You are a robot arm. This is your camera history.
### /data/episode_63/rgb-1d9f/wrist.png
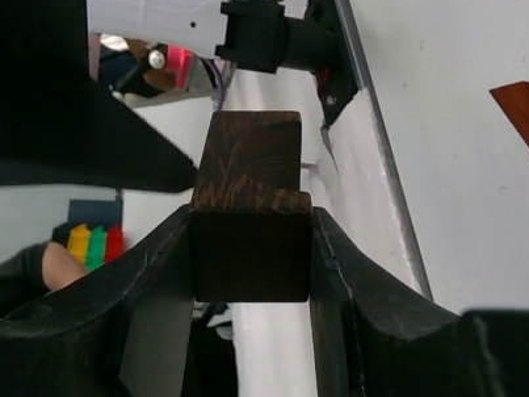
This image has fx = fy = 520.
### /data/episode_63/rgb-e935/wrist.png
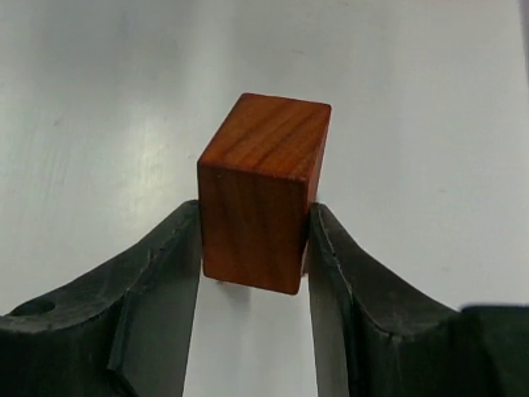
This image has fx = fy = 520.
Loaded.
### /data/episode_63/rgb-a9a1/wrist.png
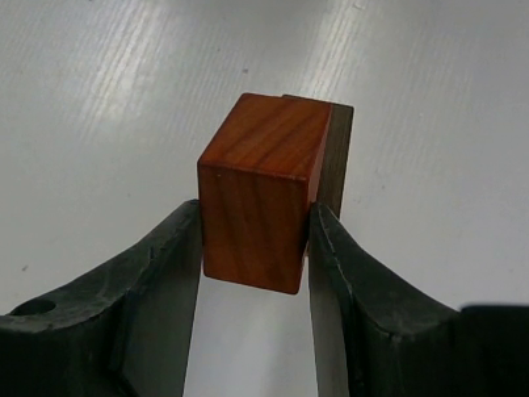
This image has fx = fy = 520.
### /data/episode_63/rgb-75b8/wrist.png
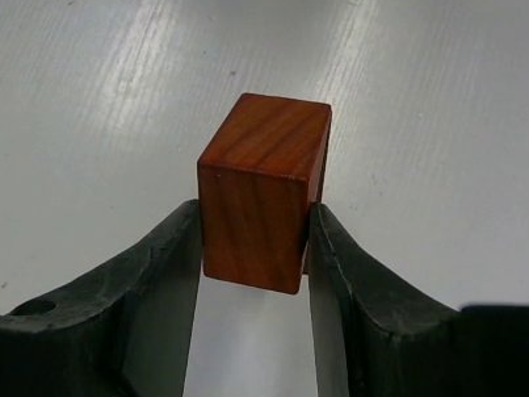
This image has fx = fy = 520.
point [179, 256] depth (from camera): 11.5 centimetres
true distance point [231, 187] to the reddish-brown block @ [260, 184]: 0.8 centimetres
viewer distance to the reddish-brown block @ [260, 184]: 13.3 centimetres
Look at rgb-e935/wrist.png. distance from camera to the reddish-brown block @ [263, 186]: 13.3 centimetres
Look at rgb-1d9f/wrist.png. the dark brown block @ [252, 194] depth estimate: 13.1 centimetres
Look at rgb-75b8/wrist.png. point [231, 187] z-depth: 13.5 centimetres
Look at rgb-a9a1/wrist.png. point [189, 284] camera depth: 13.0 centimetres
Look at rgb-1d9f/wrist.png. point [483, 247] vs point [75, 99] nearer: Point [75, 99]
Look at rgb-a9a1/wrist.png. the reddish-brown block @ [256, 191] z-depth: 13.4 centimetres
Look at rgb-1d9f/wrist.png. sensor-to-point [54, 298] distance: 8.3 centimetres
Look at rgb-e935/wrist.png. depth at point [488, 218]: 56.1 centimetres
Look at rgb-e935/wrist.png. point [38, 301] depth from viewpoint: 8.3 centimetres
